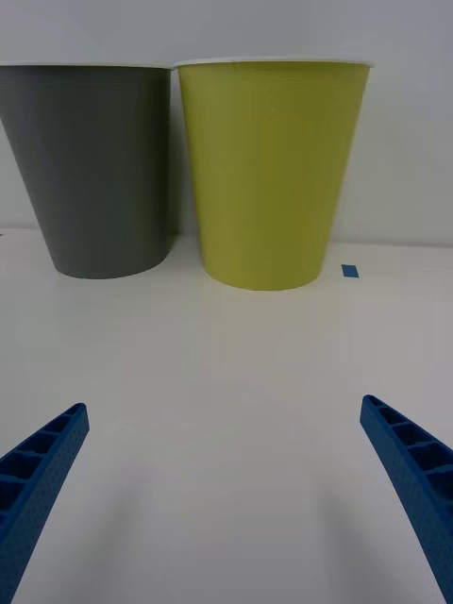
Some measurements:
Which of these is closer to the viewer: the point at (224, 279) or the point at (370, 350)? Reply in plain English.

In the depth comparison of the point at (224, 279) and the point at (370, 350), the closer one is the point at (370, 350).

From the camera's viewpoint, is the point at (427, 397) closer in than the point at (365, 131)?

Yep

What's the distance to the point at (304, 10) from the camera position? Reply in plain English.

The distance from the camera to the point at (304, 10) is 434mm.

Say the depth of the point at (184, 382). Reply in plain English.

In this image, the depth of the point at (184, 382) is roughly 300mm.

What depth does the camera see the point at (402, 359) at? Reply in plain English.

The depth of the point at (402, 359) is 327mm.

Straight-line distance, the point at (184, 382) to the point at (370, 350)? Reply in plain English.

The segment joining the point at (184, 382) and the point at (370, 350) has a length of 171mm.

